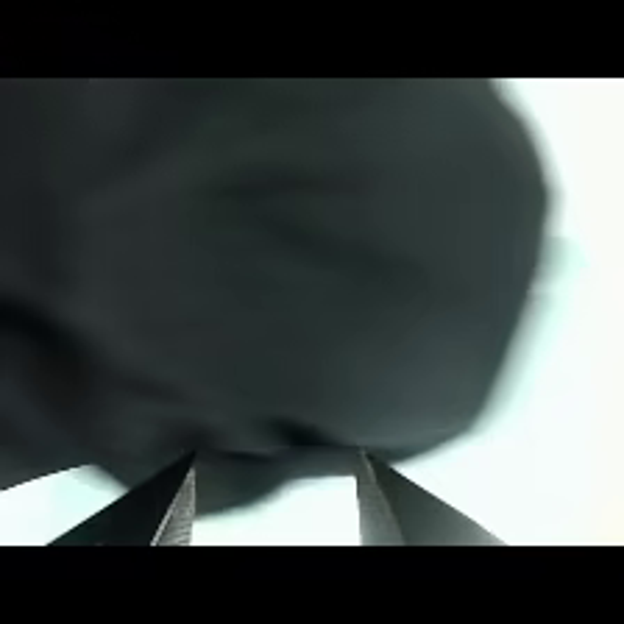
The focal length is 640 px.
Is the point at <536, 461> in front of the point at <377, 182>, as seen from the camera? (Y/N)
N
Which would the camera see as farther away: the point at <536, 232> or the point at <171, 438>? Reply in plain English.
My answer is the point at <171, 438>.
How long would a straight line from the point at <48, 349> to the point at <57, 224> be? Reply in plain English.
About 5.7 cm apart.
